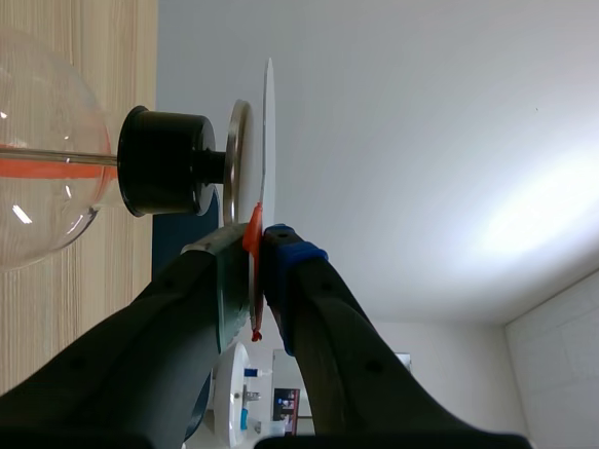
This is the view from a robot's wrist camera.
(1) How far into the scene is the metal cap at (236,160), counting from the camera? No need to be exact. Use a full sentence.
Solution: The estimated depth of the metal cap at (236,160) from the camera is 13 cm.
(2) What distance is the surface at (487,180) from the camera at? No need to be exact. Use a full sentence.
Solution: The camera is separated from the surface at (487,180) by 141 cm.
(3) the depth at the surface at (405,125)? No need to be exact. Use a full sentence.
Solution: The surface at (405,125) lies at roughly 122 cm from the camera.
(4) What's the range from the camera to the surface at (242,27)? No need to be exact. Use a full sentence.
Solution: Seen from the camera, the surface at (242,27) lies at a depth of 97 cm.
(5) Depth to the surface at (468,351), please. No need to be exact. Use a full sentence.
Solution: The range from the camera to the surface at (468,351) is 253 cm.
